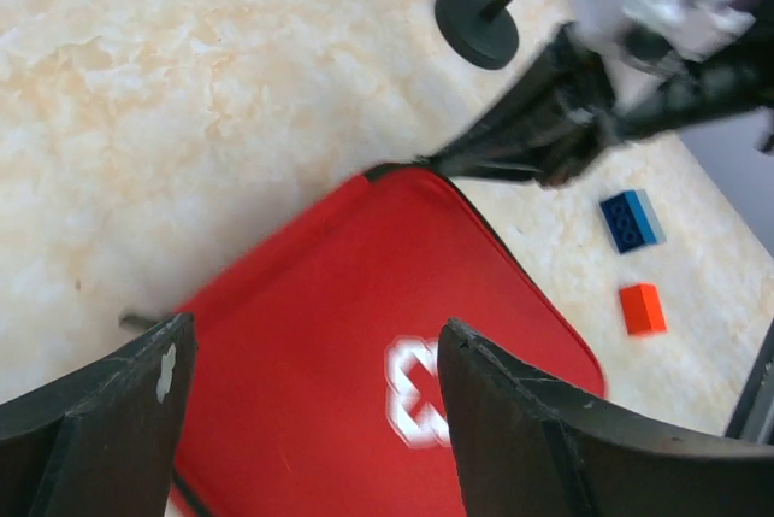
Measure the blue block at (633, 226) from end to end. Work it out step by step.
Physical size ≈ 6.2 cm
Edge pixels: (620, 193), (642, 246)
Size in the image = √((642 − 620)² + (246 − 193)²) = 57 px
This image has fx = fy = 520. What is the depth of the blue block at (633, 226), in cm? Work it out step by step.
Distance from the camera = focal length × physical size ÷ size in the image = 520 × 6.2 ÷ 57 = 56.6 cm
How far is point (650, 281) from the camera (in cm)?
57.4
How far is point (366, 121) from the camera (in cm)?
48.1
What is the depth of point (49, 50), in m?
0.376
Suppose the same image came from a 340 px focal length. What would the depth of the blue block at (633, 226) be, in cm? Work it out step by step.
Distance from the camera = focal length × physical size ÷ size in the image = 340 × 6.2 ÷ 57 = 37.0 cm
